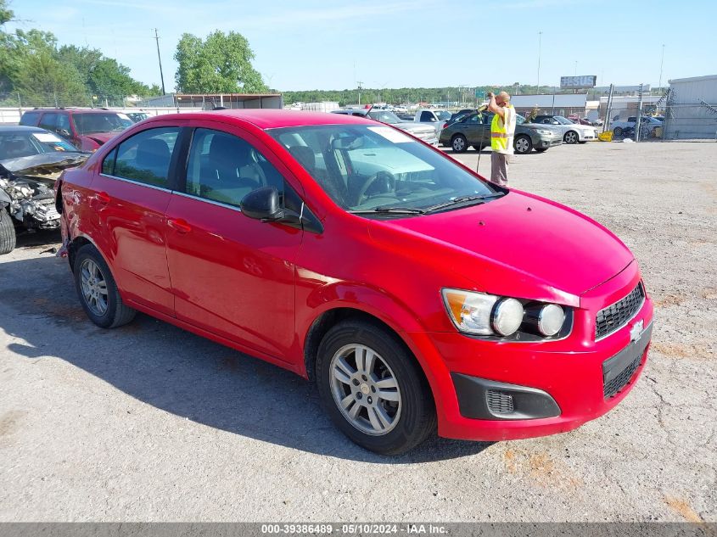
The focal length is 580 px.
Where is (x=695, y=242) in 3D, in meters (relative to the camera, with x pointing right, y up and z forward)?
(4.20, 0.33, 7.18)

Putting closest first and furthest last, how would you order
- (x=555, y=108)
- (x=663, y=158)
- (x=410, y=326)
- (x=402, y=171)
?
(x=410, y=326)
(x=402, y=171)
(x=663, y=158)
(x=555, y=108)

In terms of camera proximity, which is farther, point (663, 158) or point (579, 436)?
point (663, 158)

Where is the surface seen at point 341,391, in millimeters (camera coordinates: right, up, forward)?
(-93, -671, 3143)

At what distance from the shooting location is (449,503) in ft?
8.80

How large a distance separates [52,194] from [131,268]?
4.33 m

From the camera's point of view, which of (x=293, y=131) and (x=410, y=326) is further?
(x=293, y=131)

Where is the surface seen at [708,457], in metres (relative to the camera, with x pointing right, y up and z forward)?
(1.80, -0.97, 2.96)

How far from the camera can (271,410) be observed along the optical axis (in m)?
3.55

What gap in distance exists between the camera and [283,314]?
10.6 feet

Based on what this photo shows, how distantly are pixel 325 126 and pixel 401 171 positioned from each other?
614 mm

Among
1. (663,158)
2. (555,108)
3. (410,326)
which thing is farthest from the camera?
(555,108)

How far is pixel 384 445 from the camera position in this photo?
296cm

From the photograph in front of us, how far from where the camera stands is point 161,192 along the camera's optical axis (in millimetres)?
3975

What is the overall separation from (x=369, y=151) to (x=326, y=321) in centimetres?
135

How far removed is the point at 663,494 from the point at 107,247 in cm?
399

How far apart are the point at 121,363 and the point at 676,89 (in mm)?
35815

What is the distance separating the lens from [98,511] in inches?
105

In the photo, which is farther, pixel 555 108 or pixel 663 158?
pixel 555 108

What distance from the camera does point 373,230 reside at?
9.61 ft

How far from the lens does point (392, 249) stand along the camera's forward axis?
2.80 meters

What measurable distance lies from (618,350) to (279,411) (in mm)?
1959

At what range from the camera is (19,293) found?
5855mm
